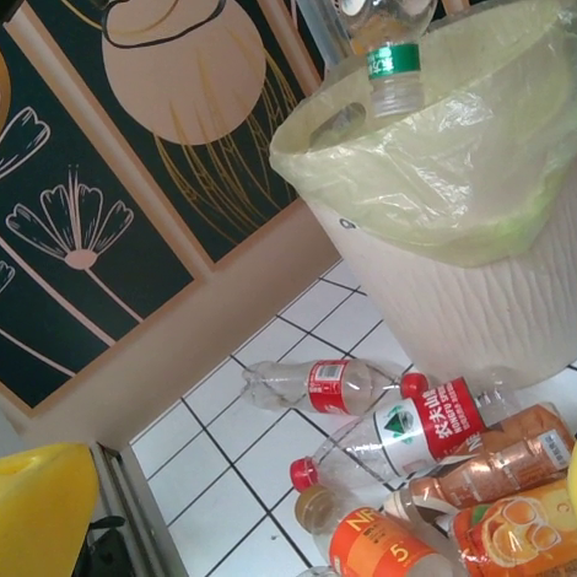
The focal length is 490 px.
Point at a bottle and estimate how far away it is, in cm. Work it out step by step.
Position in the image: (324, 386)
Edges: (335, 360), (335, 413)
Span in the image = 413 - 360 = 53 px
Physical span ≈ 5.7 cm
Distance = focal length * physical span / span in the image = 490 * 5.7 / 53 = 52.7 cm
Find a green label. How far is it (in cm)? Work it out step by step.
Position in the image: (389, 60)
Edges: (367, 64), (419, 55)
Span in the image = sqrt((419 - 367)^2 + (64 - 55)^2) = 53 px
Physical span ≈ 3.8 cm
Distance = focal length * physical span / span in the image = 490 * 3.8 / 53 = 35.1 cm
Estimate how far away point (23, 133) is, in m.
0.64
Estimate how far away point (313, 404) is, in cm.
54.2
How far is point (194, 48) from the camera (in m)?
0.74
